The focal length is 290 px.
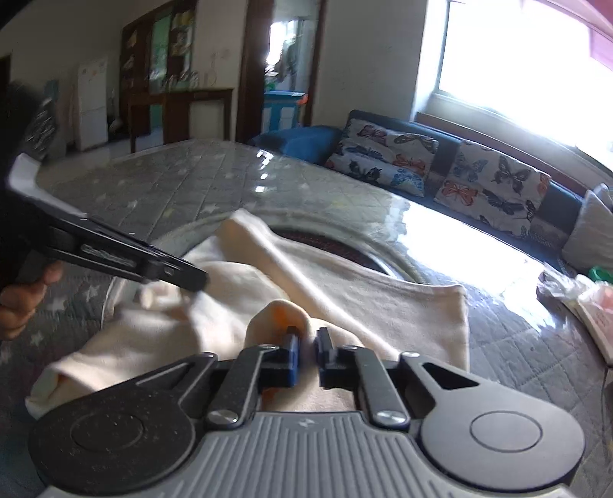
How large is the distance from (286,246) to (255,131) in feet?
8.84

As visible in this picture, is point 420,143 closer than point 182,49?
Yes

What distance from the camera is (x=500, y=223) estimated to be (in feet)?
4.24

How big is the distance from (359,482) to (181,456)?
3.4 centimetres

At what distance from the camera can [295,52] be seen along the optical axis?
3286mm

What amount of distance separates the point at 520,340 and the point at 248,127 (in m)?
2.81

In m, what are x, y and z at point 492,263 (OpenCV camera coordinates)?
(0.263, -0.004, 0.343)

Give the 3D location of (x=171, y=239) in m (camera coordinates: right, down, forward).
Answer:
(-0.154, -0.030, 0.301)

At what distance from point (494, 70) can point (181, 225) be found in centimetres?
267.2

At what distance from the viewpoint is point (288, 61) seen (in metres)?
3.28

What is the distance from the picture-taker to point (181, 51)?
8.376ft

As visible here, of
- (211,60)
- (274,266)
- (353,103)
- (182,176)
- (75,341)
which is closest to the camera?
(75,341)

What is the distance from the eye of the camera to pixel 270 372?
0.09 m

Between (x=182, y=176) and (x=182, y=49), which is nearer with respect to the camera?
(x=182, y=176)

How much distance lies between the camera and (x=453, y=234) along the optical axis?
0.40 meters

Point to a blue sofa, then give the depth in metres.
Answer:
(298, 142), 1.425 metres

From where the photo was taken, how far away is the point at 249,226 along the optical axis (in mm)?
302

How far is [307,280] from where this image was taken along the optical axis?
0.26m
